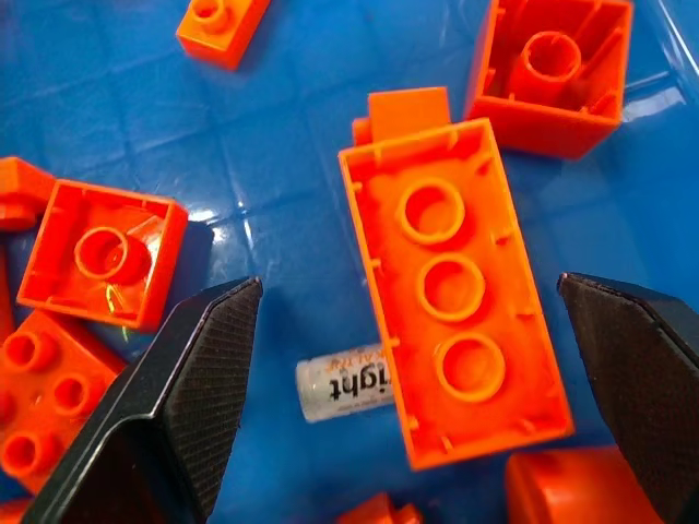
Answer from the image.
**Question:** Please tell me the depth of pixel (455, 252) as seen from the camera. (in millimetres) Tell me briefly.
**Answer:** The z-distance from the camera to pixel (455, 252) is 96 mm.

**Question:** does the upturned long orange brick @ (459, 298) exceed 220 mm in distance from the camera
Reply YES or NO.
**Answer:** NO

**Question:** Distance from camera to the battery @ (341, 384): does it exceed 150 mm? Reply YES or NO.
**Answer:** NO

